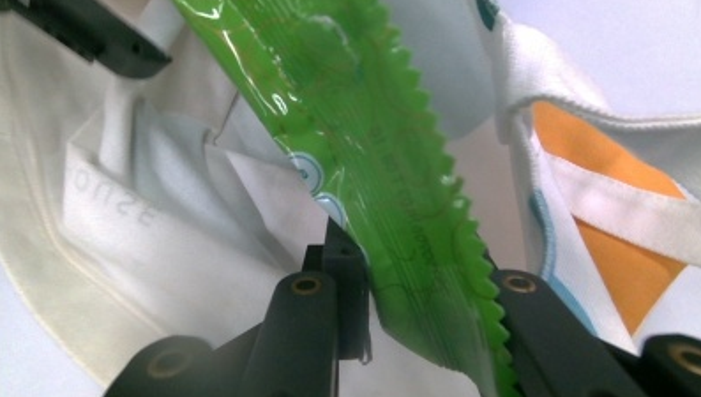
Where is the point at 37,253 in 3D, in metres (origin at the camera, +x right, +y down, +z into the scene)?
(-0.129, 0.023, 0.159)

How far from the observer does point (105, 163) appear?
16.4 centimetres

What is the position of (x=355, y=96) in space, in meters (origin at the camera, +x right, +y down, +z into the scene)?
(0.001, -0.019, 0.071)

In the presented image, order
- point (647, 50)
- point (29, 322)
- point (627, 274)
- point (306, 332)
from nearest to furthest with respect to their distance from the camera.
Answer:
point (306, 332) → point (627, 274) → point (29, 322) → point (647, 50)

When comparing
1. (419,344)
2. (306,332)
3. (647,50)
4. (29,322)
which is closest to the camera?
(306,332)

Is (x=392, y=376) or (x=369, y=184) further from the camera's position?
(x=392, y=376)

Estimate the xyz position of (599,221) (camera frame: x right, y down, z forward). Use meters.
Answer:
(0.104, 0.010, 0.157)

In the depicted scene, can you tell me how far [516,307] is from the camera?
6.3 cm

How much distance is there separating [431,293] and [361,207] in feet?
0.072

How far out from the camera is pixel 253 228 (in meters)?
0.181

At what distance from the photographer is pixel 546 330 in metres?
0.058

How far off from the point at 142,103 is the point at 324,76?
14.3cm

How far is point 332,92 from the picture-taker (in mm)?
73

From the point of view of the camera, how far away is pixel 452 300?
0.069 metres

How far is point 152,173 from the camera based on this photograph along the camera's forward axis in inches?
6.81

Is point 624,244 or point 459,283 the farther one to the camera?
point 624,244

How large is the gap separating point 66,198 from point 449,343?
0.169 meters

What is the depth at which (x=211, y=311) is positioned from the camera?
0.151 m

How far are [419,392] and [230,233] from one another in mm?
107

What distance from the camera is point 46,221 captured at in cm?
17.1

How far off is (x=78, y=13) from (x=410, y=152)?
130mm

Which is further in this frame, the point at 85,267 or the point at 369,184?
the point at 85,267

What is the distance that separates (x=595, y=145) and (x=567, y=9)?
131 mm
